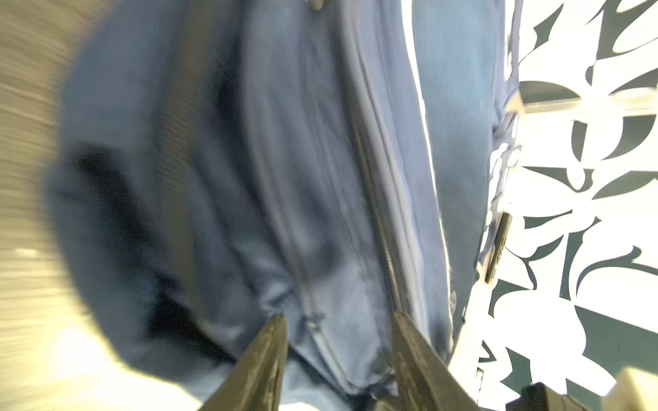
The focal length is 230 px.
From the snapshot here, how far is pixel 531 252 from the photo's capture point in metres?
0.654

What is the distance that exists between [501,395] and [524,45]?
84.3cm

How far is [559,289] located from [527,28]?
1.951 feet

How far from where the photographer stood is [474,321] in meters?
0.576

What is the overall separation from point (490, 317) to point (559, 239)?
0.276 m

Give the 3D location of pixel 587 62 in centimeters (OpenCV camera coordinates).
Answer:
(56.0, -28.1, 50.8)

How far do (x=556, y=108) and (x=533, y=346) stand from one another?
0.623 m

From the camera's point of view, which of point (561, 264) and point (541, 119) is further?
point (541, 119)

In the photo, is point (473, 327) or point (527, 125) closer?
point (473, 327)

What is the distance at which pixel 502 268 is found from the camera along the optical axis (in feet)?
2.271

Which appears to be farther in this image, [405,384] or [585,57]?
[585,57]

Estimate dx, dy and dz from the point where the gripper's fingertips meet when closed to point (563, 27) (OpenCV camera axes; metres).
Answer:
(0.451, -0.364, 0.357)

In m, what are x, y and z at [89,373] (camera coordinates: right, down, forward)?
(-0.117, 0.078, 0.110)

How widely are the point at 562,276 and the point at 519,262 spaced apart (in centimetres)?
9.1

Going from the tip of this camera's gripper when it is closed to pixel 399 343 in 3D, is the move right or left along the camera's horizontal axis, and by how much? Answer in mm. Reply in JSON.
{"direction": "right", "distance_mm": 25}

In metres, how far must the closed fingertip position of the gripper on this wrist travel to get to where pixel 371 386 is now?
0.068

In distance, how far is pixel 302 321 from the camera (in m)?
0.126

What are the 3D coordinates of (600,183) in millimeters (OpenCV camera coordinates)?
(677, -36, 585)

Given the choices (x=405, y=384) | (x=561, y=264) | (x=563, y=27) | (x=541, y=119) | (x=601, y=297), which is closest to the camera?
(x=405, y=384)

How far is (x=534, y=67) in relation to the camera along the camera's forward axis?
0.559m

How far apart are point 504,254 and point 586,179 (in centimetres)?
27.0

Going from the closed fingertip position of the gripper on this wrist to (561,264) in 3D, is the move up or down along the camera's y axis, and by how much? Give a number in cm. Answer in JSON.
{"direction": "down", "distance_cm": 11.4}

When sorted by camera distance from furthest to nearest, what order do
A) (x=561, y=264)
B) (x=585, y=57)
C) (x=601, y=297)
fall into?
1. (x=561, y=264)
2. (x=601, y=297)
3. (x=585, y=57)

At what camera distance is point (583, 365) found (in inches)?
21.50

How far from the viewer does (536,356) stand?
1.991 feet

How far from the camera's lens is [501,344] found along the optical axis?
0.661m

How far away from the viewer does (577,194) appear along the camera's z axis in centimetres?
61.0
